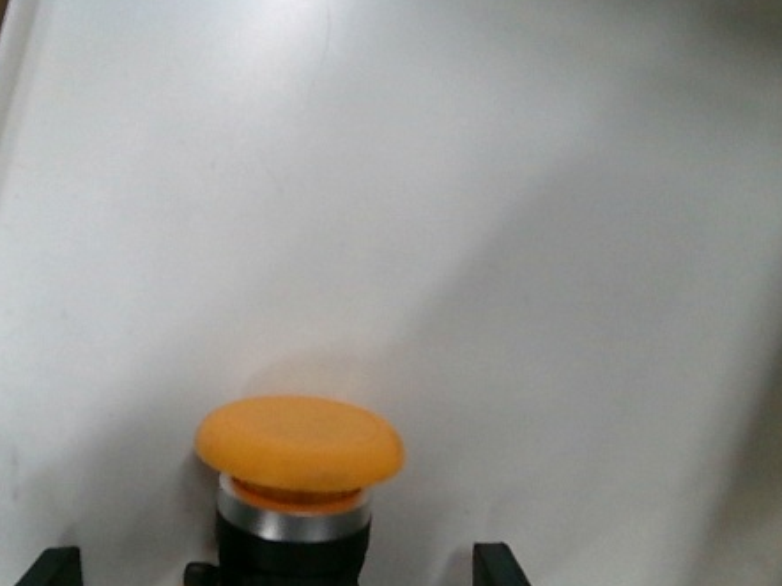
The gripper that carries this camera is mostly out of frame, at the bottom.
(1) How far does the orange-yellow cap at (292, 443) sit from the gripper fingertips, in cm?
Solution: 5.8
